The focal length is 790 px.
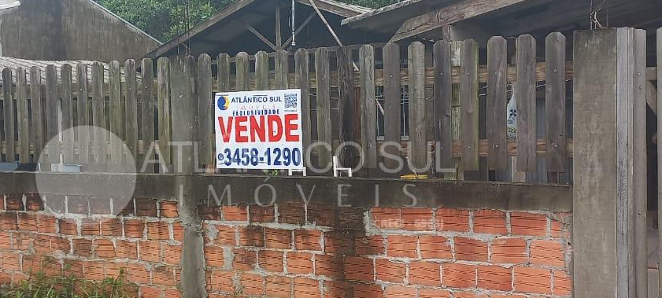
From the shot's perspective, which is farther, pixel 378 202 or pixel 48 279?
pixel 48 279

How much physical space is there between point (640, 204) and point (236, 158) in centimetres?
232

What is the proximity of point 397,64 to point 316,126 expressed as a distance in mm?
641

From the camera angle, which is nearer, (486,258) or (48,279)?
(486,258)

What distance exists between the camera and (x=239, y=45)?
46.9ft

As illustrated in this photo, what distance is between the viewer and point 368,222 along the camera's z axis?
4.63 m

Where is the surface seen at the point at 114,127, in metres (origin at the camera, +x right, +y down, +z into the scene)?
(-1.52, -0.15, 5.41)

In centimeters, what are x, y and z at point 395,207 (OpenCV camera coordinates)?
(36, 34, 455)

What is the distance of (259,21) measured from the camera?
43.5ft

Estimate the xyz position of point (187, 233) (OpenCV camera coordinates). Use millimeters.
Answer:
(-936, 555, 5073)

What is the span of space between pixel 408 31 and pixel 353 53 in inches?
92.8

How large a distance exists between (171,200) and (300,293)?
1063 mm

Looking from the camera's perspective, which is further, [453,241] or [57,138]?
[57,138]

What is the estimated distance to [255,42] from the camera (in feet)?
46.3

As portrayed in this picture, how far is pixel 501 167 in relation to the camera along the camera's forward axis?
4385 mm

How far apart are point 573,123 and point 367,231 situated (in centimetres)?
126

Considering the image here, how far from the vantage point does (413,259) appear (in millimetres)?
4532

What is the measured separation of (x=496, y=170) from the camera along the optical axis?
456cm

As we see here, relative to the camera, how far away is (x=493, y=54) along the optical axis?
437 centimetres

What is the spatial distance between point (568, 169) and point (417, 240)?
882 millimetres

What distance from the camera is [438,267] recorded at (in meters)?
4.48
